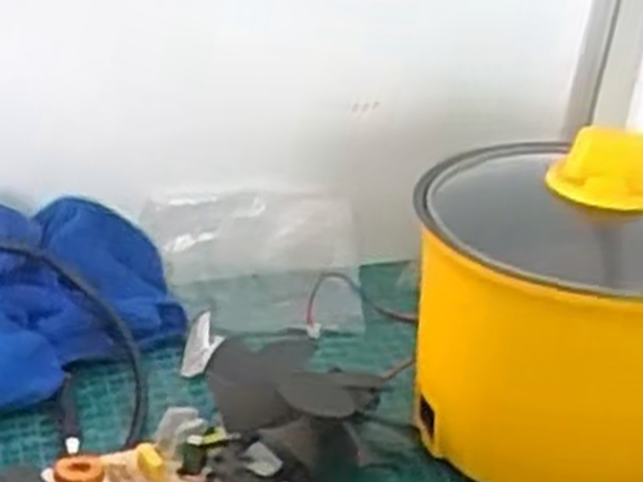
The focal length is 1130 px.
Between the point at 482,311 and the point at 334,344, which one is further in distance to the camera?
the point at 334,344

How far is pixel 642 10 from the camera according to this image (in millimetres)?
732

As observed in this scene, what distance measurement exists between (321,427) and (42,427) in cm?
15.0

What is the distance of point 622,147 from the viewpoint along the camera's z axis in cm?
50.8

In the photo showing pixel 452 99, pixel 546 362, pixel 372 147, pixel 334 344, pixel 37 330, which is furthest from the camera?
pixel 372 147

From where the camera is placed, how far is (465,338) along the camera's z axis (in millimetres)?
515

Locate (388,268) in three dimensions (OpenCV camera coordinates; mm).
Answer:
(44, 18, 740)

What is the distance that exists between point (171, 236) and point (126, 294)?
8.5 centimetres

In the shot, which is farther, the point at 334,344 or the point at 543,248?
the point at 334,344

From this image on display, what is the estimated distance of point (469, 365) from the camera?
0.520 meters

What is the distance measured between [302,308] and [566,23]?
22.6cm

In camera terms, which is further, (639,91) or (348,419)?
(639,91)

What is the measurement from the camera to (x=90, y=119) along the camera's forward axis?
1.001 meters

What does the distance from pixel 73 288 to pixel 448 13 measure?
0.253 m

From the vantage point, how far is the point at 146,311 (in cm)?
64.8

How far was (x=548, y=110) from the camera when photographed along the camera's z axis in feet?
2.487

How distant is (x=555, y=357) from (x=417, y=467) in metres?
0.105

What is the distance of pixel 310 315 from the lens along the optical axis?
26.78 inches

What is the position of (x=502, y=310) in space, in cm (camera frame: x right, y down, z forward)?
(7.8, 3.0, 49.4)

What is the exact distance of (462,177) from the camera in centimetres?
58.3

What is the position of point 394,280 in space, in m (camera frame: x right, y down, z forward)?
(0.046, 0.025, 0.723)

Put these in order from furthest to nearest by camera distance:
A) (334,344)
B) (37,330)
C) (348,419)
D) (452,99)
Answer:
(452,99) > (334,344) > (37,330) > (348,419)

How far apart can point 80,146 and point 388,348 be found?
49.0cm
